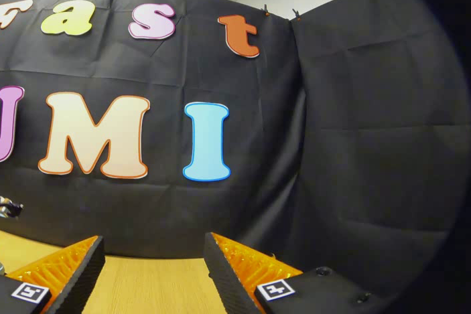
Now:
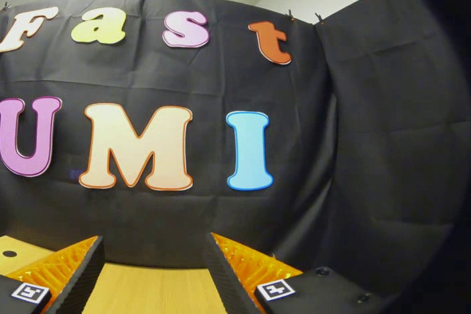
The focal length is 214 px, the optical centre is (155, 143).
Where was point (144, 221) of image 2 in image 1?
[99, 208]
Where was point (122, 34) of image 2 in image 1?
[89, 26]
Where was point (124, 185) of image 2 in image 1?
[81, 172]
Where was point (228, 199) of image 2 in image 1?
[184, 189]
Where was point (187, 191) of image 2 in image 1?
[142, 180]
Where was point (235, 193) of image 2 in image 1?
[191, 183]
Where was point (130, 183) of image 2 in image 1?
[86, 169]
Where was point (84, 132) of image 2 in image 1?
[45, 120]
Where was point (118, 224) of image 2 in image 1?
[76, 210]
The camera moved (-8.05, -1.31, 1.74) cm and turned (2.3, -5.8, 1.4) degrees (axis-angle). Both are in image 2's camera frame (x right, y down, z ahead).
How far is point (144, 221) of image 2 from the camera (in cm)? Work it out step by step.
In image 1: (99, 208)
Lens distortion: too large to triangulate
Depth by eye ≈ 69.8 cm
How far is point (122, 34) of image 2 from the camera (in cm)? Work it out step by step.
In image 1: (89, 26)
Lens distortion: too large to triangulate
Depth by eye ≈ 81.5 cm
